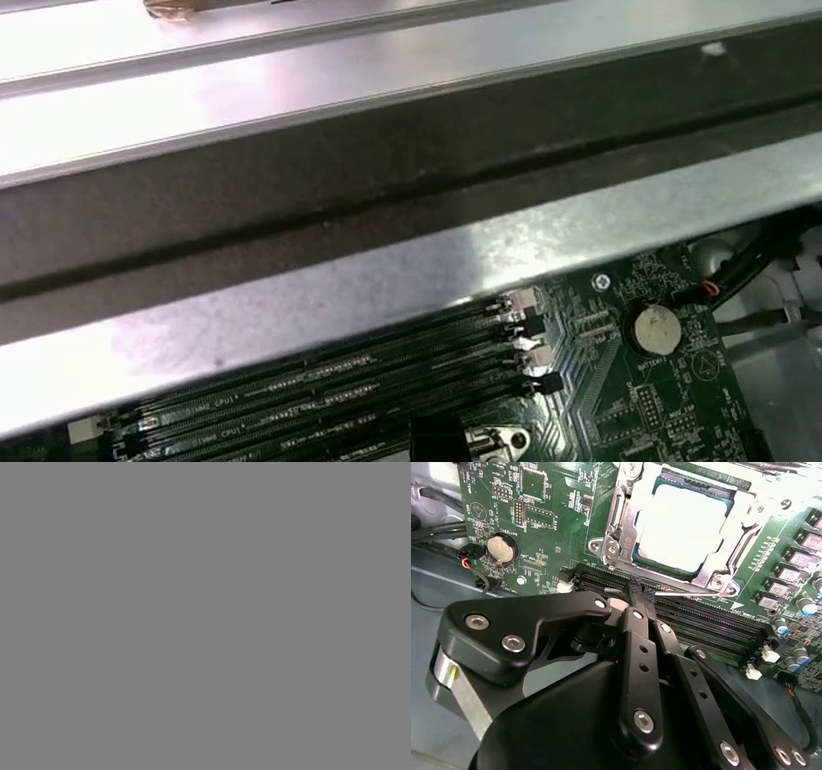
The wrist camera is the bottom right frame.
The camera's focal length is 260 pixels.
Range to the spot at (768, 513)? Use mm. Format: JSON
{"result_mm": 133}
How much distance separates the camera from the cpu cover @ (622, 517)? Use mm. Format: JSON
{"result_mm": 148}
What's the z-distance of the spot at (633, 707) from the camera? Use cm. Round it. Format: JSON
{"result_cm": 6}
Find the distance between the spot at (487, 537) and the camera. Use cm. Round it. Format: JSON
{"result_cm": 18}
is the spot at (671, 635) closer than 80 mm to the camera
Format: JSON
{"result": false}
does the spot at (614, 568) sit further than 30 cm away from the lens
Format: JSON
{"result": false}
